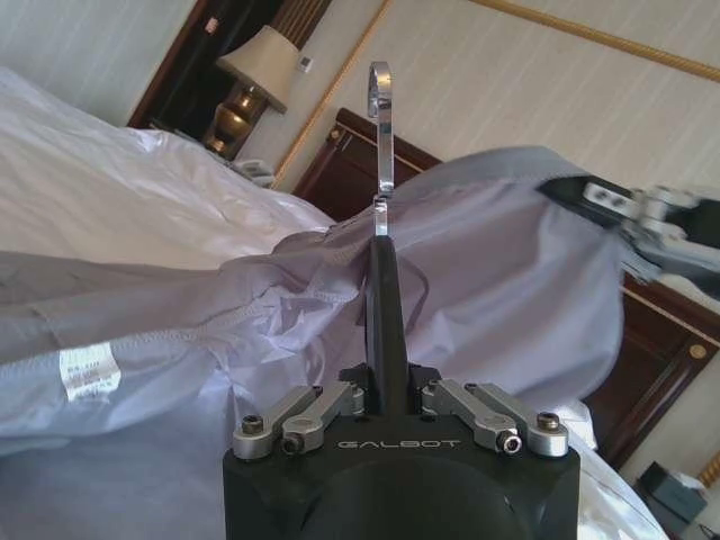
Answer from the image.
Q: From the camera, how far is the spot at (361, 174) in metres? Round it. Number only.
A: 2.3
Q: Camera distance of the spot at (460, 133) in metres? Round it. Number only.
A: 2.1
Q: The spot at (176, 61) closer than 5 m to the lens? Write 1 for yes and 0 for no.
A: 1
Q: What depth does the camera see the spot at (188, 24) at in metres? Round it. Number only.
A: 3.2
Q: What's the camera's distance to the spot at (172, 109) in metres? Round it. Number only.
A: 3.4
